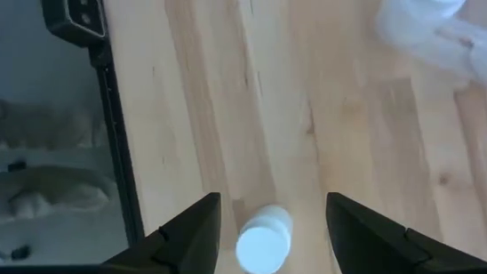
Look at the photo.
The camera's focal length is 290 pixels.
Please estimate the fingertips' distance from the frame rail at (115, 152). Measure in inches. Roughly is fine. About 10 inches.
